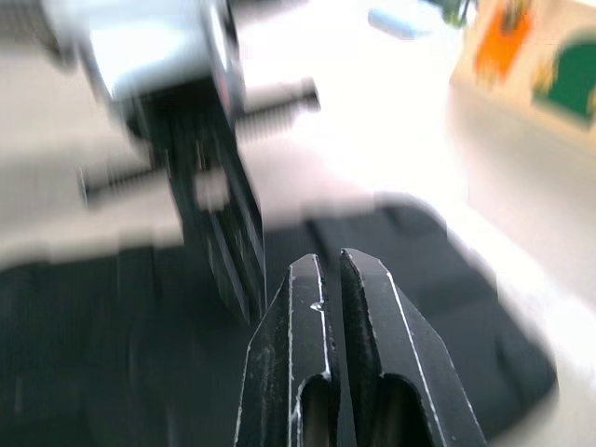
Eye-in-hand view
Out of the spot at pixel column 135, row 339 and the spot at pixel column 579, row 316, closest to the camera is the spot at pixel column 135, row 339.
From the viewpoint of this photo, the case near column 466, row 326 is 185 mm away.
Between the spot at pixel column 155, row 110 and the spot at pixel column 550, row 101, the more distant from the lens is the spot at pixel column 550, row 101.
Out of the spot at pixel column 320, row 228 and the spot at pixel column 554, row 50, closest to the camera is the spot at pixel column 320, row 228.
A straight line from the case near column 466, row 326 to the spot at pixel column 550, row 101 would be 312 mm long.
Looking through the camera, the spot at pixel column 155, row 101 is about 118 mm away.
